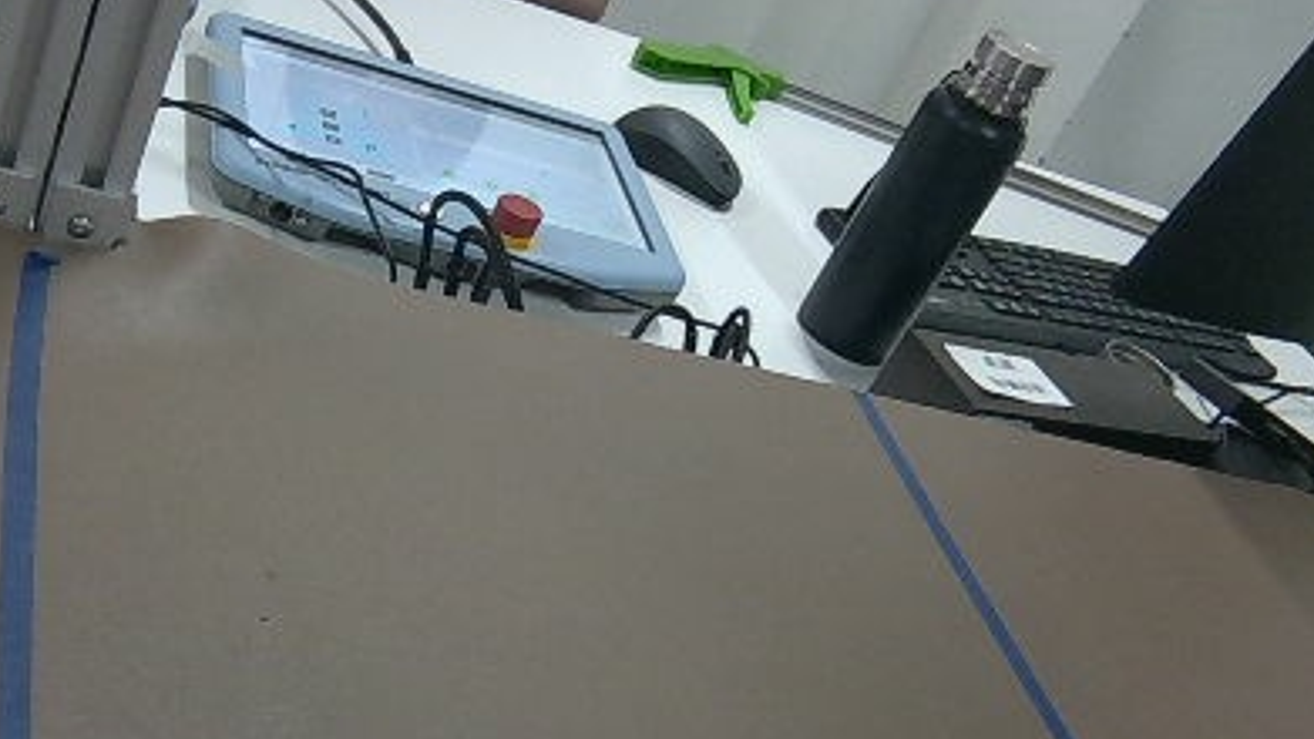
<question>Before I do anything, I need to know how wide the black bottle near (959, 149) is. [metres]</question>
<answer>around 0.067 metres</answer>
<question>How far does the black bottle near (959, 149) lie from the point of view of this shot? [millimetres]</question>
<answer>around 977 millimetres</answer>
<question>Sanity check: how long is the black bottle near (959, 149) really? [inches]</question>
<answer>around 9.1 inches</answer>
